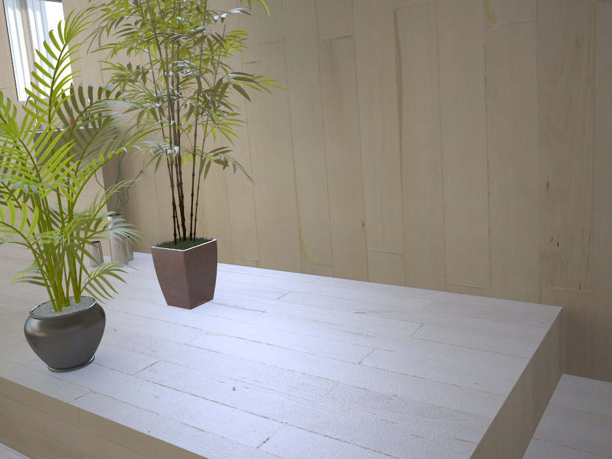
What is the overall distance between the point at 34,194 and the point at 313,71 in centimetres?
142

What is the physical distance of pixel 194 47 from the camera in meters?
2.40

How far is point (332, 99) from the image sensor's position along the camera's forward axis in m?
2.55

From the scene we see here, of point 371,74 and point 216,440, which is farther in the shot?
point 371,74

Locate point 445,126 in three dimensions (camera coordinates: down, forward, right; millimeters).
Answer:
(-411, 2297, 554)

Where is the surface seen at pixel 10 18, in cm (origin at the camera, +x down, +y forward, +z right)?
(-141, 378, -198)

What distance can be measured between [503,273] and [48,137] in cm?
172

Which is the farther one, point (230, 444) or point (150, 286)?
point (150, 286)

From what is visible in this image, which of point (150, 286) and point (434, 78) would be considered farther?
point (150, 286)

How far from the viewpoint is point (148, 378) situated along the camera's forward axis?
1850mm

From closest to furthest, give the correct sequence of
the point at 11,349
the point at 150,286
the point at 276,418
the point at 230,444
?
the point at 230,444 < the point at 276,418 < the point at 11,349 < the point at 150,286

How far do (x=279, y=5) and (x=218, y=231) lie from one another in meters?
1.21

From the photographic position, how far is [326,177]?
266cm

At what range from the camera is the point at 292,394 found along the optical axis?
5.55 feet

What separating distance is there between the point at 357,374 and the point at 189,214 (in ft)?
5.66

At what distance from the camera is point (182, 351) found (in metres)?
2.04

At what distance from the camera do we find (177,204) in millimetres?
3255

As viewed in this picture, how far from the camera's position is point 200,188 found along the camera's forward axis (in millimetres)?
3124

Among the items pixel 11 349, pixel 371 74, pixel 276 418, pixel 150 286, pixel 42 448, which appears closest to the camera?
pixel 276 418

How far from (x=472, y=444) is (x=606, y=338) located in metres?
1.03

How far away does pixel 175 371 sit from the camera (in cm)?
189

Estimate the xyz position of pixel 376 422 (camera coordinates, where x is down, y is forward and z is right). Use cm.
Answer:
(49, 152, 18)

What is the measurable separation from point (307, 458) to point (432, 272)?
126cm
